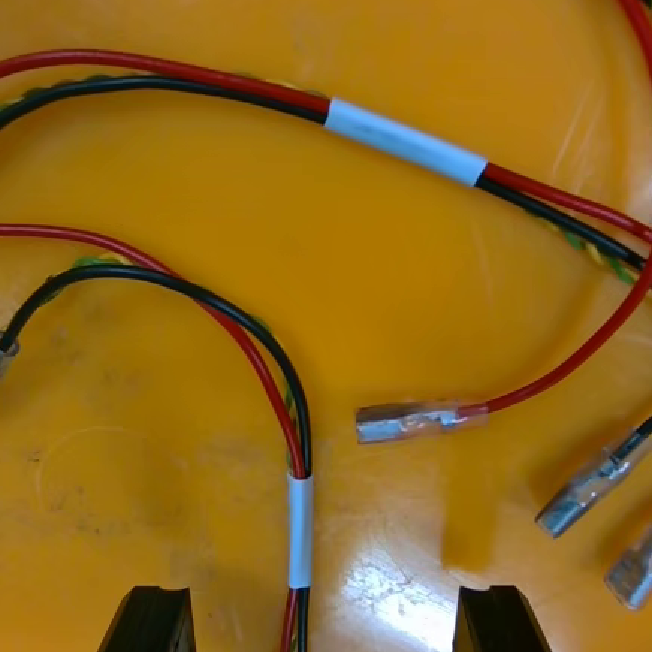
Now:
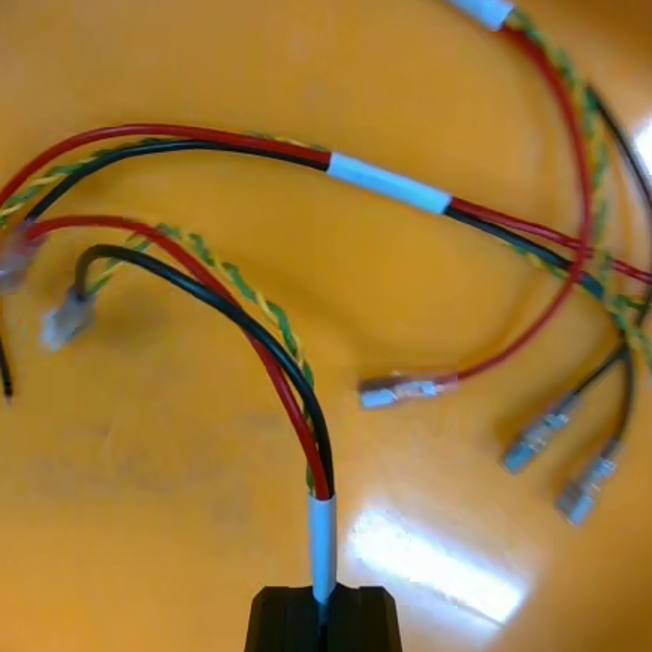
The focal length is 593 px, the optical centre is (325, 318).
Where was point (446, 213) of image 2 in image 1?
[480, 185]
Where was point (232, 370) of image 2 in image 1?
[196, 386]
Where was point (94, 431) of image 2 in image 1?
[23, 458]
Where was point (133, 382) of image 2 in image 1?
[72, 397]
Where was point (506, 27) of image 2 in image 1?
out of view
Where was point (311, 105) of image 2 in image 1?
[308, 36]
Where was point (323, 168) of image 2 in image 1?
[320, 119]
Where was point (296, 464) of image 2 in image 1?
[275, 512]
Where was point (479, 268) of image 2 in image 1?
[520, 263]
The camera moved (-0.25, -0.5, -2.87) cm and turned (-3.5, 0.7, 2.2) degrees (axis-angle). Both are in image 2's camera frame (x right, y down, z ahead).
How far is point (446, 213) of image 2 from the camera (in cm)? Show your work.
In image 1: (480, 185)
Lens distortion: small
With the camera's turn undone = (480, 185) rotated by (3.5, -0.7, -2.2) degrees = (469, 141)
Disparity in y = 141 - 213 = -72 px
Pixels from centre = 141 - 318 = -177 px
Depth = (focal length * move down - pixels from centre * move ahead) / disparity = (593 * (-0.5) - (-177) * (-2.87)) / (-72) = (-296.5 - 507.99) / (-72) = -804.49 / (-72) = 11.2 cm
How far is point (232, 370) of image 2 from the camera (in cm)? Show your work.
In image 1: (196, 386)
Lens distortion: small
With the camera's turn undone = (196, 386) rotated by (3.5, -0.7, -2.2) degrees = (191, 355)
Disparity in x = 191 - 232 = -41 px
Pixels from centre = 191 - 325 = -134 px
Depth = (focal length * move right - pixels from centre * move ahead) / disparity = (593 * (-0.25) - (-134) * (-2.87)) / (-41) = (-148.25 - 384.58) / (-41) = -532.83 / (-41) = 13.0 cm
